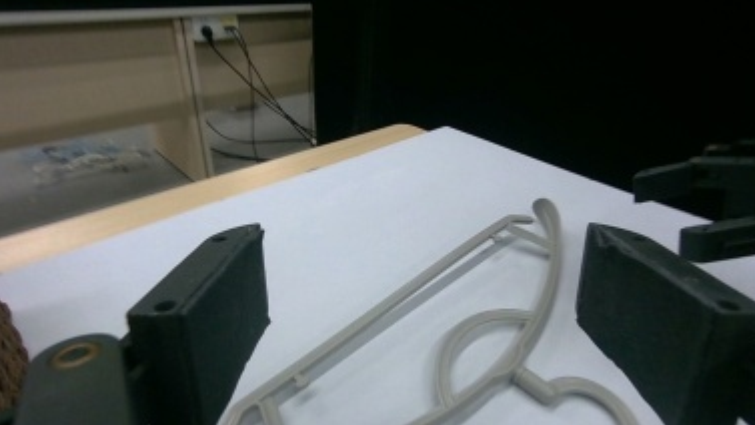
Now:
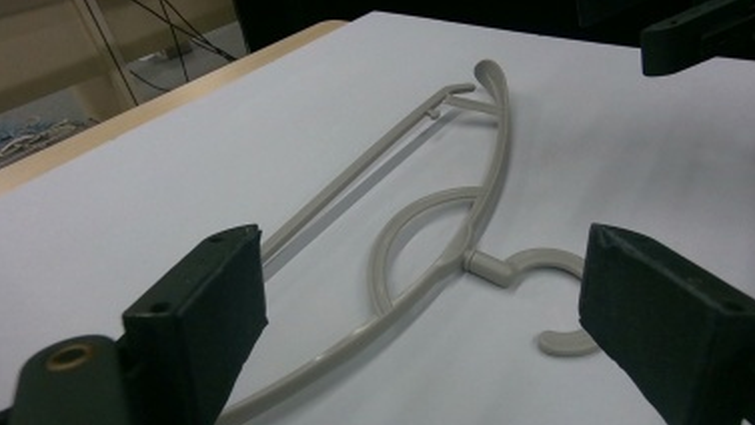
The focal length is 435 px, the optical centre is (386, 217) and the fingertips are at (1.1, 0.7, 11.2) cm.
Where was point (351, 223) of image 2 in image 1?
[420, 320]
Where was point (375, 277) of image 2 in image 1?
[440, 371]
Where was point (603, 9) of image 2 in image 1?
[654, 193]
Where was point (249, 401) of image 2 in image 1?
out of view
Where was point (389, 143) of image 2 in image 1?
[459, 258]
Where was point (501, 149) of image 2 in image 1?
[552, 280]
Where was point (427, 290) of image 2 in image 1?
[482, 393]
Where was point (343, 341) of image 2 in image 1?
out of view
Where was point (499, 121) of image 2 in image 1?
[551, 255]
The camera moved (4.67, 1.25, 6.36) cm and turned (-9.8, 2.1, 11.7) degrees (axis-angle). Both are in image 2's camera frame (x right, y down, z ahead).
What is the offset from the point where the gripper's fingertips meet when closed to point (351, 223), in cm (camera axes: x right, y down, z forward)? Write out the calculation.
Same point in image 1: (420, 320)
Lens distortion: small
Without the rotation = (420, 320) rotated by (9.8, -2.1, -11.7) degrees = (416, 237)
Parallax in x = 416 − 351 = 65 px
Pixels from centre = 416 − 386 = 30 px
Depth = (focal length × move right − pixels from centre × move ahead) / parallax = (435 × 4.67 − 30 × 6.36) / 65 = (2031.45 − 190.8) / 65 = 1840.65 / 65 = 28.3 cm
Right of the camera = (x − centre x) × depth / focal length = (351 − 386) × 28.3 / 435 = -2.3 cm
Down from the camera = (y − centre y) × depth / focal length = (223 − 217) × 28.3 / 435 = 0.4 cm
From the fingertips = (right, down, depth) − fingertips = (-2.3, 0.4, 28.3) − (1.1, 0.7, 11.2) = (-3.4, -0.3, 17.1) cm
Would closing now pinch that exact spot? no
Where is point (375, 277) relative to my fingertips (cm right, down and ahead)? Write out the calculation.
Same point in image 1: (440, 371)
Lens distortion: small
Without the rotation = (440, 371) rotated by (9.8, -2.1, -11.7) degrees = (443, 280)
Parallax in x = 443 − 375 = 68 px
Pixels from centre = 443 − 386 = 57 px
Depth = (focal length × move right − pixels from centre × move ahead) / parallax = (435 × 4.67 − 57 × 6.36) / 68 = (2031.45 − 362.52) / 68 = 1668.93 / 68 = 24.5 cm
Right of the camera = (x − centre x) × depth / focal length = (375 − 386) × 24.5 / 435 = -0.6 cm
Down from the camera = (y − centre y) × depth / focal length = (277 − 217) × 24.5 / 435 = 3.4 cm
From the fingertips = (right, down, depth) − fingertips = (-0.6, 3.4, 24.5) − (1.1, 0.7, 11.2) = (-1.7, 2.7, 13.3) cm
Would closing now pinch that exact spot? no
